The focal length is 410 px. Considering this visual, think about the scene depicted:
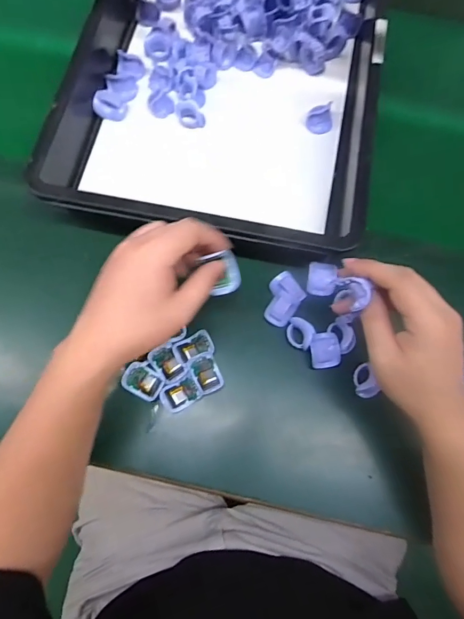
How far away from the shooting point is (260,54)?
0.56m

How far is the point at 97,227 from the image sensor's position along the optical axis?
0.49m

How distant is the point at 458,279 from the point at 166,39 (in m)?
0.56

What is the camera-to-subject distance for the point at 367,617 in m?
0.49

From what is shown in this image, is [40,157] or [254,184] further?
[254,184]

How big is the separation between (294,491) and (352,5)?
0.70 metres

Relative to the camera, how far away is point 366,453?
483 mm

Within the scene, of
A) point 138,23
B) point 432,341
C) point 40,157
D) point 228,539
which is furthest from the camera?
point 138,23

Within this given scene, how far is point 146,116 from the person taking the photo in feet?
1.81

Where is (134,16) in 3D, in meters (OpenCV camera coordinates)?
(-0.142, -0.425, 0.598)

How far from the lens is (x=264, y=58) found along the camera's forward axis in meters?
0.56

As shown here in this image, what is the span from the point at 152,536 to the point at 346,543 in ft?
0.85

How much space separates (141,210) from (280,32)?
0.35m

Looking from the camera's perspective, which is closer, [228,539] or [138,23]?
[228,539]

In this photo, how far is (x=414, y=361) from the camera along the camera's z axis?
33.0 cm

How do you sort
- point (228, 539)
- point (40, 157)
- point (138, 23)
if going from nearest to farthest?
point (40, 157) < point (228, 539) < point (138, 23)

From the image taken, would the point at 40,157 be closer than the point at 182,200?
Yes

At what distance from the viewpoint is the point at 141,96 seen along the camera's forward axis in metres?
0.55

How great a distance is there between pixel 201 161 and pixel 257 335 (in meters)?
0.25

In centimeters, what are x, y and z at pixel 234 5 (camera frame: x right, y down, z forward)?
(0.4, -43.5, 58.9)

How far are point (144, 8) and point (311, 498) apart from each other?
71.2 centimetres

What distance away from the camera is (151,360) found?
0.46 metres

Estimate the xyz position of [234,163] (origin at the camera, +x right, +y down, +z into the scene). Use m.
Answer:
(0.004, -0.198, 0.558)
